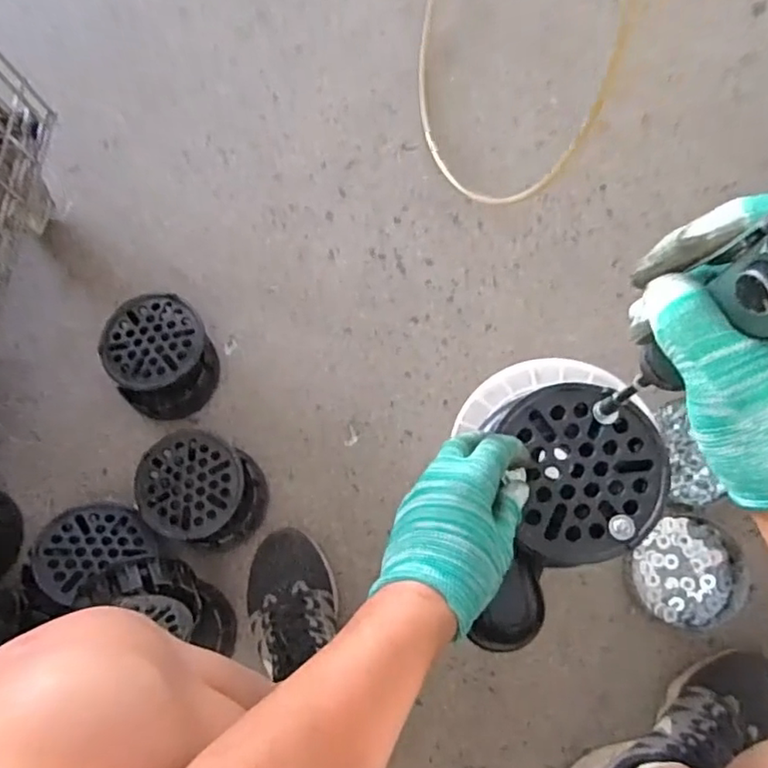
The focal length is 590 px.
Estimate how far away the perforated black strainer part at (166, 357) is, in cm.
78.8
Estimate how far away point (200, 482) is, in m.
0.730
